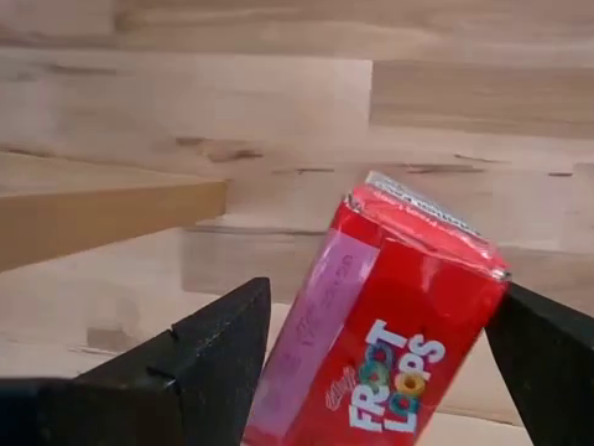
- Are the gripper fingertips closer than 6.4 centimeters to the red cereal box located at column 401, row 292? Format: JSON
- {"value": true}
